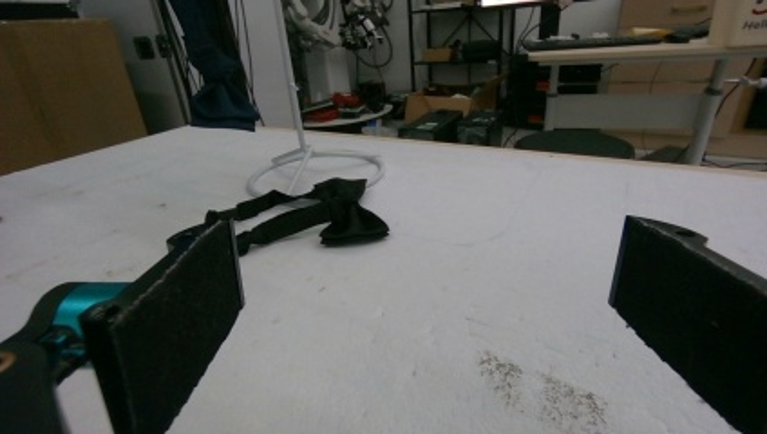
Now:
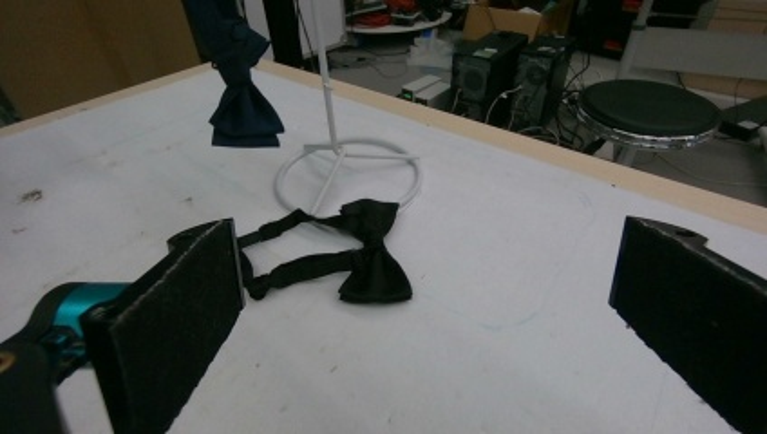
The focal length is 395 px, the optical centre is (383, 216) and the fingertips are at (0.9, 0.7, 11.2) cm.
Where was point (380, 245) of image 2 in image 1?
[354, 201]
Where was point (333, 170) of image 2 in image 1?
[300, 168]
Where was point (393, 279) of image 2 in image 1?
[369, 223]
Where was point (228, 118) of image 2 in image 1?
[205, 105]
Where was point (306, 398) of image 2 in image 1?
[298, 311]
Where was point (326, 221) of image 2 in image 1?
[300, 197]
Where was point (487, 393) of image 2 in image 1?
[471, 283]
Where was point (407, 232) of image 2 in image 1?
[377, 200]
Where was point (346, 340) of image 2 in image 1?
[331, 270]
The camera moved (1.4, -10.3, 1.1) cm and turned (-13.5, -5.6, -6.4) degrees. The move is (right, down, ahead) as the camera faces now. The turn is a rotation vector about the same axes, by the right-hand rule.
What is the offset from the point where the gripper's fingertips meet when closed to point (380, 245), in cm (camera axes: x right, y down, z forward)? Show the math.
Same point in image 1: (354, 201)
Lens distortion: small
Without the rotation = (354, 201) rotated by (13.5, 5.6, 6.4) degrees = (400, 104)
Parallax in y = 104 - 245 = -141 px
Pixels from centre = 104 - 216 = -112 px
Depth = (focal length × move down - pixels from centre × move ahead) / parallax = (395 × (-10.3) - (-112) × 1.1) / (-141) = (-4068.5 - (-123.2)) / (-141) = -3945.3 / (-141) = 28.0 cm
Right of the camera = (x - centre x) × depth / focal length = (380 - 383) × 28.0 / 395 = -0.2 cm
Down from the camera = (y - centre y) × depth / focal length = (245 - 216) × 28.0 / 395 = 2.1 cm
From the fingertips = (right, down, depth) - fingertips = (-0.2, 2.1, 28.0) - (0.9, 0.7, 11.2) = (-1.1, 1.4, 16.8) cm
Between the fingers? no
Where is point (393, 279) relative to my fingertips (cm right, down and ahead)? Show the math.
Same point in image 1: (369, 223)
Lens distortion: small
Without the rotation = (369, 223) rotated by (13.5, 5.6, 6.4) degrees = (412, 129)
Parallax in y = 129 - 279 = -150 px
Pixels from centre = 129 - 216 = -87 px
Depth = (focal length × move down - pixels from centre × move ahead) / parallax = (395 × (-10.3) - (-87) × 1.1) / (-150) = (-4068.5 - (-95.7)) / (-150) = -3972.8 / (-150) = 26.5 cm
Right of the camera = (x - centre x) × depth / focal length = (393 - 383) × 26.5 / 395 = 0.7 cm
Down from the camera = (y - centre y) × depth / focal length = (279 - 216) × 26.5 / 395 = 4.2 cm
From the fingertips = (right, down, depth) - fingertips = (0.7, 4.2, 26.5) - (0.9, 0.7, 11.2) = (-0.2, 3.5, 15.3) cm
Between the fingers? no
